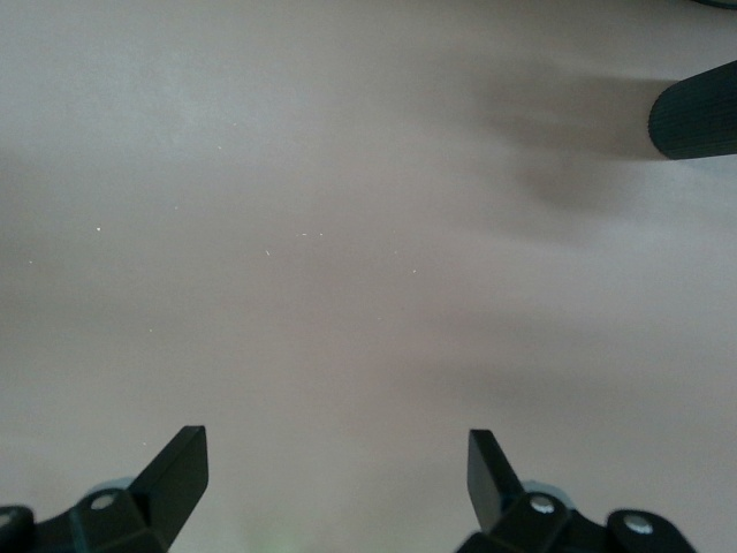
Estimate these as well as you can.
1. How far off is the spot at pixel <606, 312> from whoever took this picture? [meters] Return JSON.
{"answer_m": 0.608}
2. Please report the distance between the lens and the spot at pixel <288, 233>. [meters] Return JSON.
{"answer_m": 0.580}
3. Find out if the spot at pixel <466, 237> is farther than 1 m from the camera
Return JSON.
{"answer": false}
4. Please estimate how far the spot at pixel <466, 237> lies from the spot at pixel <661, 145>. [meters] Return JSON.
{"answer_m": 0.263}
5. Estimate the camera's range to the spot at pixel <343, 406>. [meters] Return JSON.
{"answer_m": 0.629}
